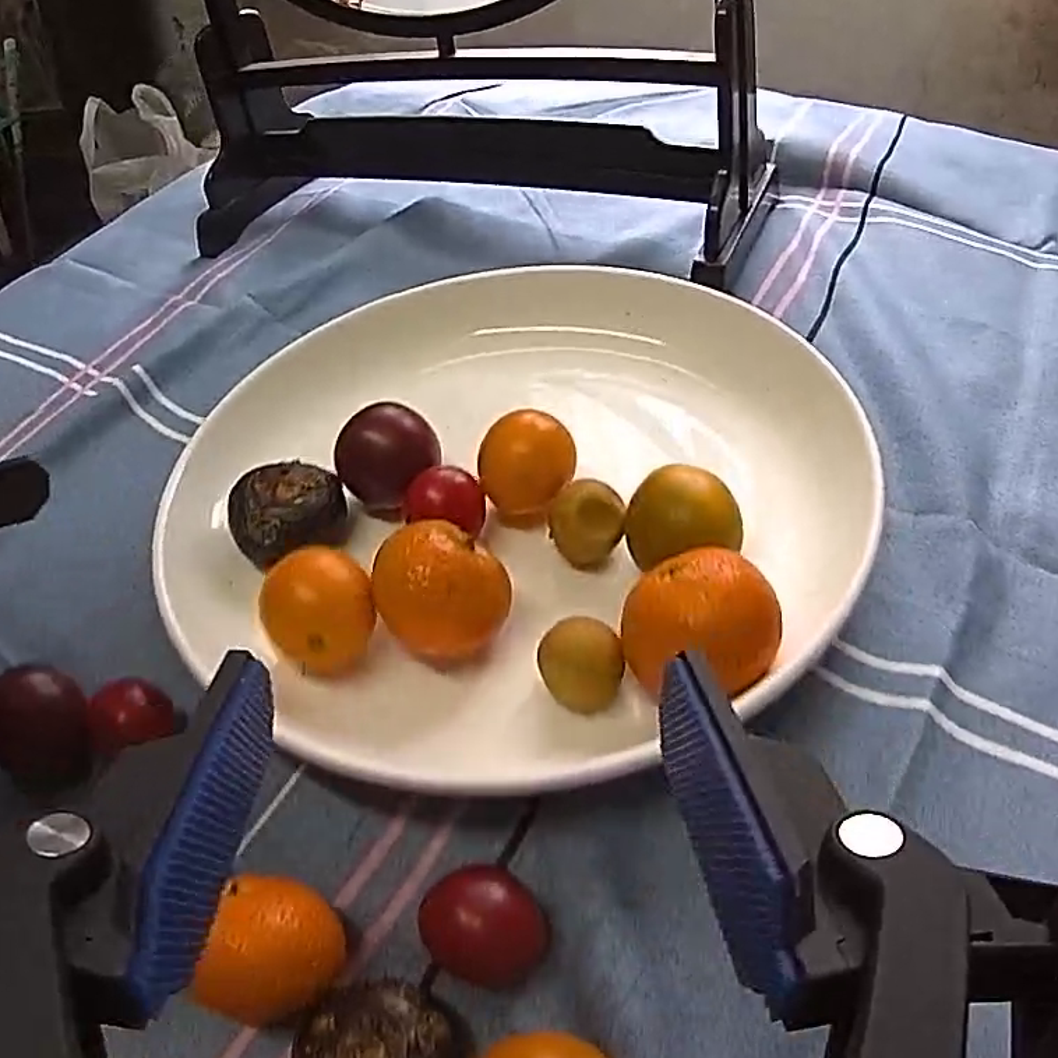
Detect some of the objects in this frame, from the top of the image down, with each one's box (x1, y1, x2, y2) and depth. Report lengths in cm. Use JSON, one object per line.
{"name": "white plastic bag", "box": [81, 84, 216, 222], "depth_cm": 127.4}
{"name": "white oval plate", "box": [152, 267, 884, 796], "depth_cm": 35.8}
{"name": "orange fruit", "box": [477, 409, 578, 521], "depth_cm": 29.6}
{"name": "dark brown water chestnut", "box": [226, 461, 352, 571], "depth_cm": 29.7}
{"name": "red cherry tomato", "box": [403, 465, 487, 539], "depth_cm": 29.0}
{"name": "orange fruit", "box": [370, 521, 512, 663], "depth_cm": 24.6}
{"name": "orange fruit", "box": [257, 546, 375, 677], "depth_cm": 25.2}
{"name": "orange fruit", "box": [620, 547, 783, 696], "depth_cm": 21.9}
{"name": "red cherry tomato", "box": [87, 677, 180, 757], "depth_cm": 24.9}
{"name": "red cherry tomato", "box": [417, 864, 550, 988], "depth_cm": 18.3}
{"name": "orange fruit", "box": [190, 875, 348, 1026], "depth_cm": 17.6}

